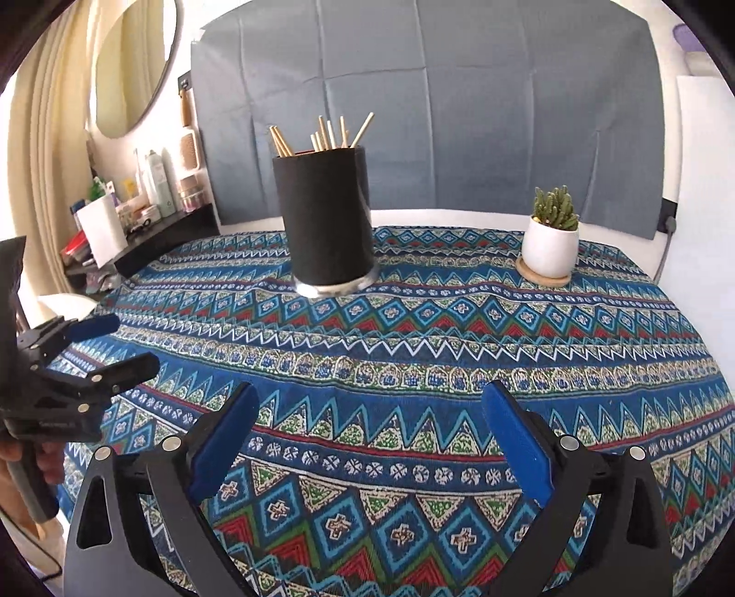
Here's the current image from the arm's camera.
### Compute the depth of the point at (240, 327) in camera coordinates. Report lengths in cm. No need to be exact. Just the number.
29

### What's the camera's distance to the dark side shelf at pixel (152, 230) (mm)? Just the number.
560

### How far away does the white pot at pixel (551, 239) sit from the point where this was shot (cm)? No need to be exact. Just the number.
28

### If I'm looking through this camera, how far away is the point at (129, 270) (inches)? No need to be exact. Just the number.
18

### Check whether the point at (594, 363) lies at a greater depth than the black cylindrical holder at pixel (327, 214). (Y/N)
N

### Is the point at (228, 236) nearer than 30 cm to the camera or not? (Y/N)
N

